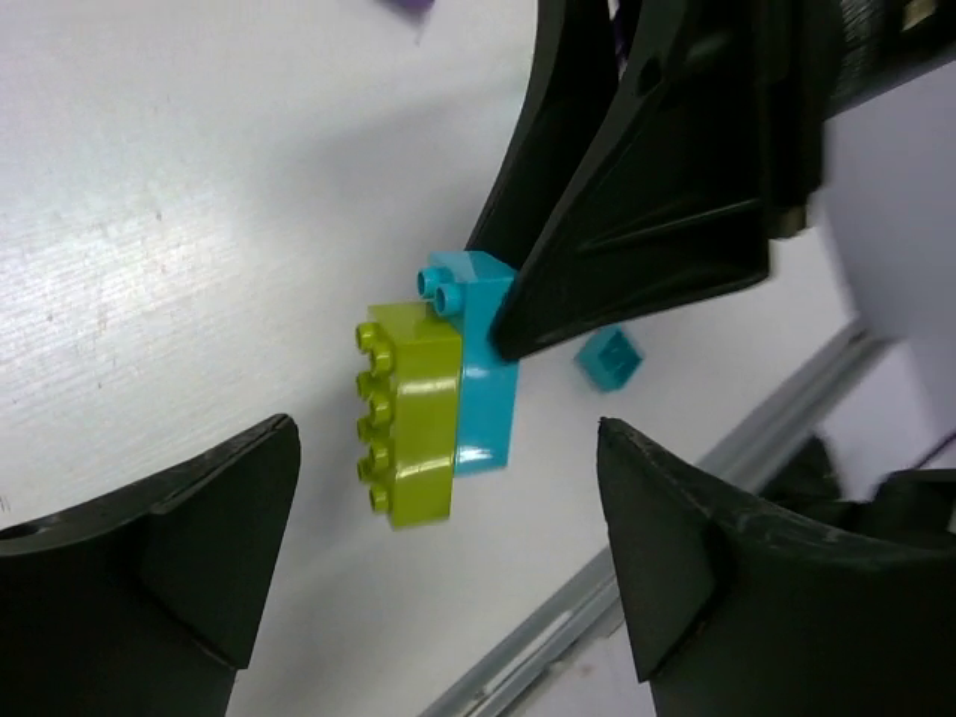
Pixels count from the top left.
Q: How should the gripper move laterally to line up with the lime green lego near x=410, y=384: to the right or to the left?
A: Left.
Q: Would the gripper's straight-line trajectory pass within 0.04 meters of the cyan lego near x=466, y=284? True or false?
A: True.
